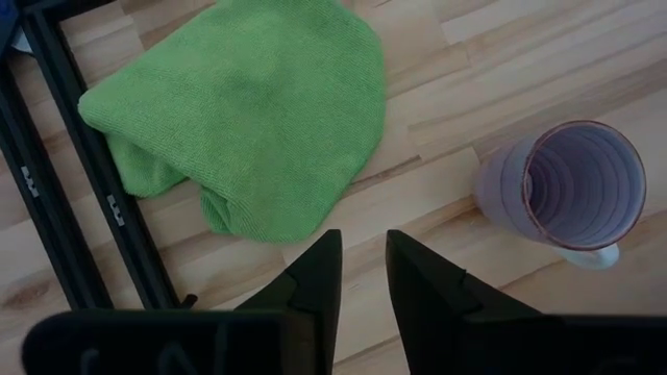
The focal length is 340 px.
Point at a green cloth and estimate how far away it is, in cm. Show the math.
Location: (242, 110)
Edge pixels: (151, 196), (377, 40)
Size in the image = sqrt((377 - 151)**2 + (196 - 40)**2) = 275 px
Actual size ~ 24.1 cm
Distance = focal length * actual size / size in the image = 340 * 24.1 / 275 = 29.8 cm
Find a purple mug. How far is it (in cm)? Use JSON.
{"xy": [561, 183], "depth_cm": 28.3}
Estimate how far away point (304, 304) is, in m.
0.061
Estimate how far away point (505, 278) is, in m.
0.323
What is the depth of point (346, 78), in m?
0.307
